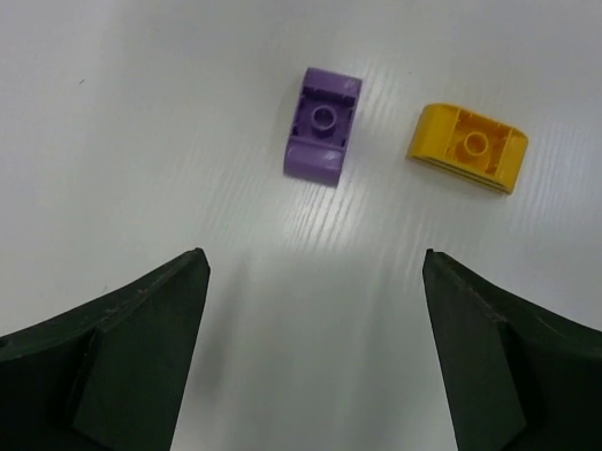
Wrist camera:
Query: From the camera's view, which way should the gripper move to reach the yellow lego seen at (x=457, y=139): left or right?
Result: right
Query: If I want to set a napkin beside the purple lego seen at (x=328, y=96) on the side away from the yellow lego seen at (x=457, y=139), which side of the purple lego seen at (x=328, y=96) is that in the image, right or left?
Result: left
